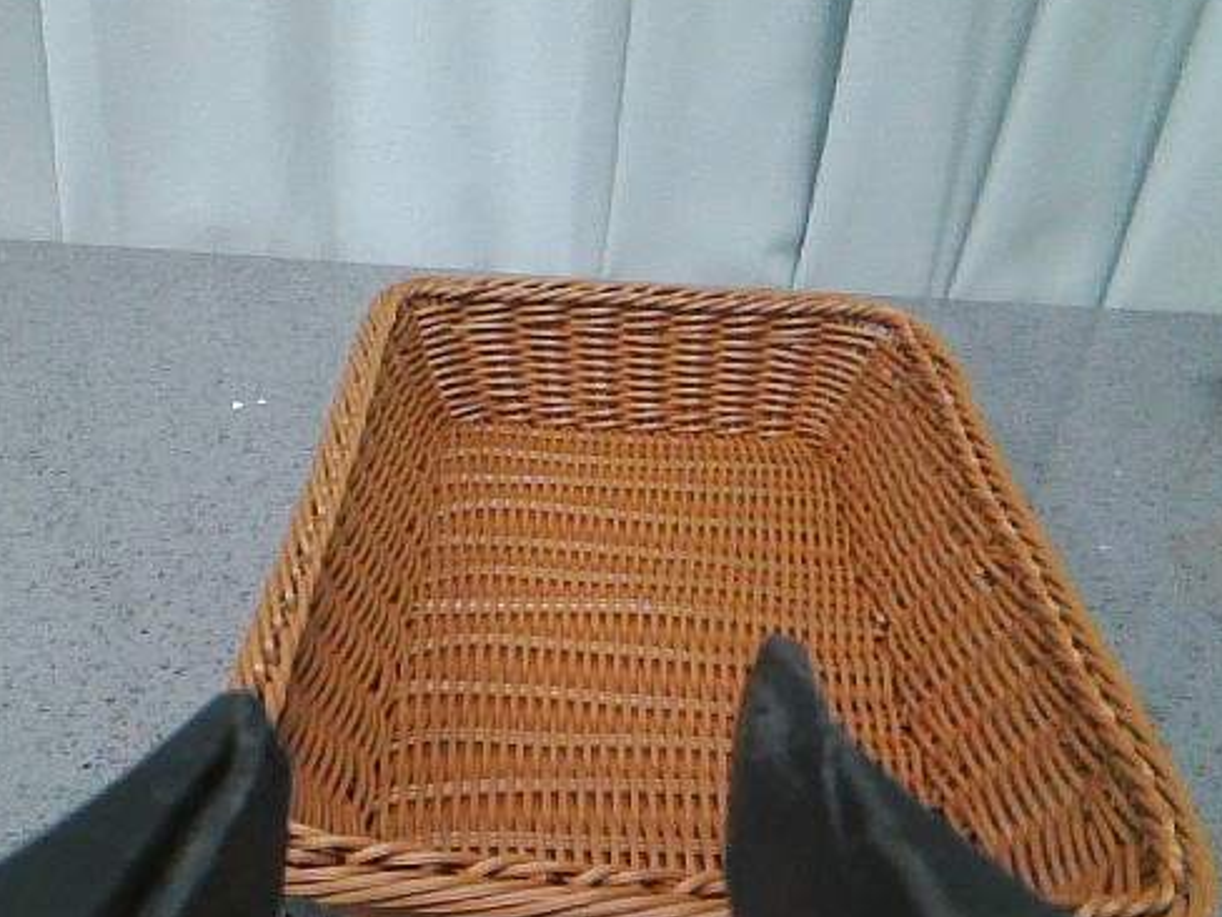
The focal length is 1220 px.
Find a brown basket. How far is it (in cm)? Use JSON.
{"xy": [584, 487], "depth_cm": 51.4}
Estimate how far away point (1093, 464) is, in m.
0.579
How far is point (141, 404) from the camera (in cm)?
56.8
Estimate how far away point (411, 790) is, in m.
0.367
